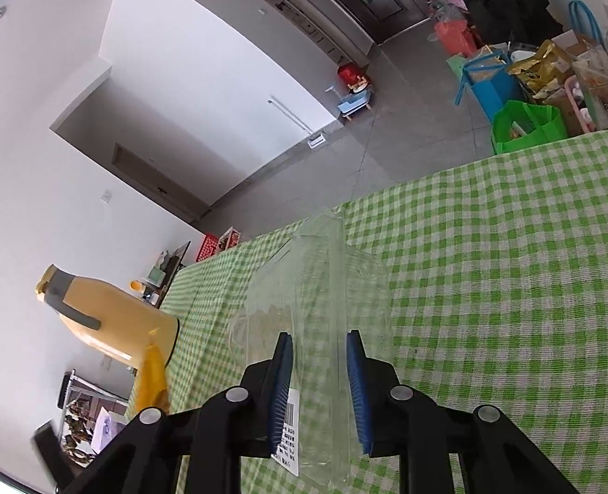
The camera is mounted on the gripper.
**Question:** How distant is the spot at pixel (455, 427) from the spot at pixel (472, 287) (m)?
**Answer:** 0.117 metres

**Question:** How distant is the spot at pixel (153, 206) from the spot at pixel (352, 231) (m)?
**Answer:** 2.822 metres

**Question:** How distant is the spot at pixel (114, 308) from the spot at pixel (180, 132) (m)?
**Answer:** 3.324 metres

**Question:** Tell me: the spot at pixel (455, 427) or the spot at pixel (114, 308), which is nearer the camera?
**Answer:** the spot at pixel (455, 427)

**Question:** Give me the depth of the spot at pixel (412, 213). Measure in m.
**Answer:** 0.226 metres

